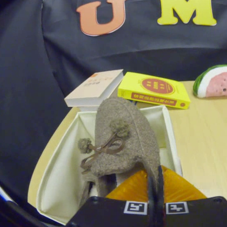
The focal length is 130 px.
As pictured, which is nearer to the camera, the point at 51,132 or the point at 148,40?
the point at 148,40

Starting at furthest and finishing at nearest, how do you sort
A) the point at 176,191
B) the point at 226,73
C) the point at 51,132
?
the point at 51,132 → the point at 226,73 → the point at 176,191

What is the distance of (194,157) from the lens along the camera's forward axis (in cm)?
25.9

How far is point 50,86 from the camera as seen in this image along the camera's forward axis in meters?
0.877

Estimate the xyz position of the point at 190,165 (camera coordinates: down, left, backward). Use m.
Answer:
(0.143, -0.162, -0.243)

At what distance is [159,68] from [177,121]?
0.479 meters

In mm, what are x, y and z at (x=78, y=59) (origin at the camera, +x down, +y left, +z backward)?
(-393, 263, -805)

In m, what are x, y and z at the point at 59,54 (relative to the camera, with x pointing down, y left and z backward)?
(-0.453, 0.432, -0.813)

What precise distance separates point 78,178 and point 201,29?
0.919m

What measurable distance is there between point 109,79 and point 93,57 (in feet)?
1.187

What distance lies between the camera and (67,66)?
0.866 metres

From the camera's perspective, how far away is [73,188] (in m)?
0.214

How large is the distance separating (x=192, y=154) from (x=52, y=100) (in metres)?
0.939

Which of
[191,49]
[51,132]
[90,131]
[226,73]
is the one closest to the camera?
[90,131]

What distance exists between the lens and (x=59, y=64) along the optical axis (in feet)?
2.820

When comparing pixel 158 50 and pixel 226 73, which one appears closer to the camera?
pixel 226 73

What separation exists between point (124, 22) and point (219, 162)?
87.0 centimetres

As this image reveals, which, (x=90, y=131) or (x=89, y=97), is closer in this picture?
(x=90, y=131)

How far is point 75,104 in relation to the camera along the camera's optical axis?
1.616 ft

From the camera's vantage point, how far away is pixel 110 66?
79.2cm

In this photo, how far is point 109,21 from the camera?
0.625 meters

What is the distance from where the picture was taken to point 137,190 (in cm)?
9.3
